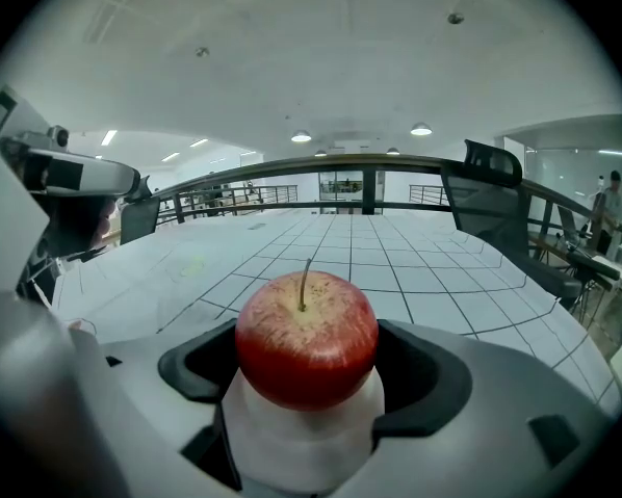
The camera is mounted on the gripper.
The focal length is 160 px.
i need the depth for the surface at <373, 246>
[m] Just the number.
0.31
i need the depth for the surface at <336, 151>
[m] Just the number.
5.29
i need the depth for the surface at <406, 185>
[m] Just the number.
5.51
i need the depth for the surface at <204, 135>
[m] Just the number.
2.48
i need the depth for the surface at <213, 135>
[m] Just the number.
2.67
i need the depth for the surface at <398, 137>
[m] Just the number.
4.51
